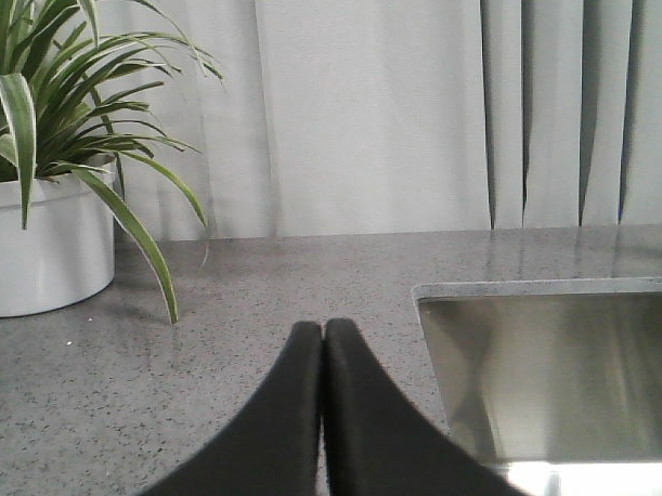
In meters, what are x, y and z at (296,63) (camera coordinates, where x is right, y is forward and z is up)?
(-0.043, 0.651, 0.228)

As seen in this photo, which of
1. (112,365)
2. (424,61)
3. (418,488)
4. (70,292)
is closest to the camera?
(418,488)

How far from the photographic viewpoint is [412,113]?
2.188 ft

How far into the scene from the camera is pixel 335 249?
2.161ft

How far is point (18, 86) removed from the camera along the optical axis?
33.4 cm

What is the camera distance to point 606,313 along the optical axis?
1.761ft

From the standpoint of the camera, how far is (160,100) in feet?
2.202

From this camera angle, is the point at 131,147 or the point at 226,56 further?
the point at 226,56

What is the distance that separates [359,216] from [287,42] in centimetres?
23.7

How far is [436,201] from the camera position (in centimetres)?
70.0

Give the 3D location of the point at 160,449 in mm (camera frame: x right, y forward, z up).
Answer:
(-101, 324, -119)

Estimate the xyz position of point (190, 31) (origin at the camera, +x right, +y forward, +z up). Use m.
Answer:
(-0.173, 0.647, 0.266)

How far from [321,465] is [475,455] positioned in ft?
0.387

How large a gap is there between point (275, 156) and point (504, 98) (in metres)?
0.293

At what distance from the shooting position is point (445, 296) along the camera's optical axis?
0.544m

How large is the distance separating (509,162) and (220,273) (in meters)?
0.384

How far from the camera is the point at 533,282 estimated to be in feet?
1.774

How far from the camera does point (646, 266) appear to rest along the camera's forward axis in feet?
1.852

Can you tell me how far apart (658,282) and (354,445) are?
1.845 feet

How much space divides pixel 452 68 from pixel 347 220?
9.10 inches

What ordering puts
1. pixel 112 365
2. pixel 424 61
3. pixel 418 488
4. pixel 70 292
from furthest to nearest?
1. pixel 424 61
2. pixel 70 292
3. pixel 112 365
4. pixel 418 488

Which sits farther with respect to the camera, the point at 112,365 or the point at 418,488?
the point at 112,365

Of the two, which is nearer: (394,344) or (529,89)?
(394,344)
